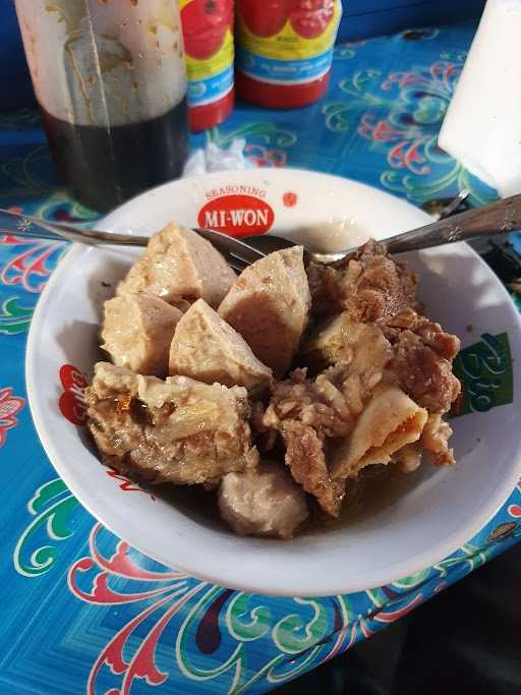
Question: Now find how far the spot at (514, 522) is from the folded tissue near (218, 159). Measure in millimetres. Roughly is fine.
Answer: 241 mm.

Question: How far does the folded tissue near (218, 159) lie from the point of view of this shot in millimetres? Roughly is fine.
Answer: 449 mm.

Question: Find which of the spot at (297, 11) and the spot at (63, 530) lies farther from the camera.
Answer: The spot at (297, 11).

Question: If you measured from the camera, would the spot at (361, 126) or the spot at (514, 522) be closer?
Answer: The spot at (514, 522).

